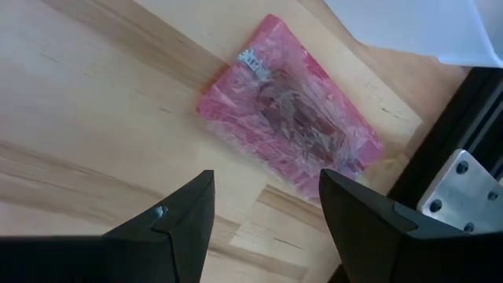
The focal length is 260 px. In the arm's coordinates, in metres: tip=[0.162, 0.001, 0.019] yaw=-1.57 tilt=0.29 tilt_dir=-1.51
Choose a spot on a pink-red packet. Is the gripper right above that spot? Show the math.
Pink-red packet: at (291, 129)
Going straight down, the gripper lands at: (252, 153)
Offset right in the image ≈ 0.022 m
Offset up in the image ≈ 0.012 m
Image right, in the arm's axes = (cos(yaw), sin(yaw)) = (cos(-1.57), sin(-1.57)) = (0.001, -1.000)
Image up, in the arm's axes = (-sin(yaw), cos(yaw)) = (1.000, 0.001)
Move = offset right · image right + offset up · image up = 0.022 · (0.001, -1.000) + 0.012 · (1.000, 0.001) = (0.012, -0.022) m
Goal = tip + move = (0.162, 0.001) + (0.012, -0.022) = (0.174, -0.021) m
Distance to move = √(0.012² + (-0.022)²) = 0.025 m
Lined up (within 0.02 m)? 0.025 ≥ 0.02, so no
